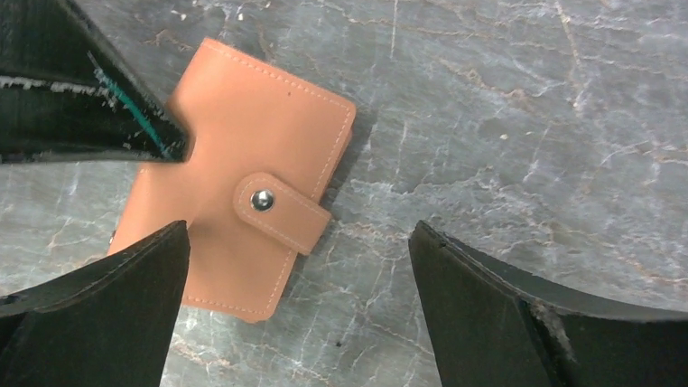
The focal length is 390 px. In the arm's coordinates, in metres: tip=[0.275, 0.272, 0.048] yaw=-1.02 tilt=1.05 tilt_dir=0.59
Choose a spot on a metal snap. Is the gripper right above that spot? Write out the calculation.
Metal snap: pixel (264, 197)
Spot straight below the gripper: (301, 230)
Gap right in the image ≈ -0.015 m
Gap up in the image ≈ 0.013 m
Image right, in the arm's axes = (cos(yaw), sin(yaw)) = (cos(-1.02), sin(-1.02)) = (0.523, -0.852)
Image up, in the arm's axes = (-sin(yaw), cos(yaw)) = (0.852, 0.523)
Move = gap right · image right + gap up · image up = -0.015 · (0.523, -0.852) + 0.013 · (0.852, 0.523) = (0.003, 0.020) m
Goal = tip + move = (0.275, 0.272) + (0.003, 0.020) = (0.278, 0.292) m
Distance to move = √(0.003² + 0.020²) = 0.02022 m
Lined up (within 0.02 m)? 0.02022 ≥ 0.02, so no
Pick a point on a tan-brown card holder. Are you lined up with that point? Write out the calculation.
Tan-brown card holder: pixel (269, 124)
Spot straight below the gripper: (301, 230)
Gap right in the image ≈ -0.011 m
Gap up in the image ≈ 0.041 m
Image right, in the arm's axes = (cos(yaw), sin(yaw)) = (cos(-1.02), sin(-1.02)) = (0.523, -0.852)
Image up, in the arm's axes = (-sin(yaw), cos(yaw)) = (0.852, 0.523)
Move = gap right · image right + gap up · image up = -0.011 · (0.523, -0.852) + 0.041 · (0.852, 0.523) = (0.029, 0.031) m
Goal = tip + move = (0.275, 0.272) + (0.029, 0.031) = (0.304, 0.303) m
Distance to move = √(0.029² + 0.031²) = 0.042 m
Lined up (within 0.02 m)? 0.042 ≥ 0.02, so no
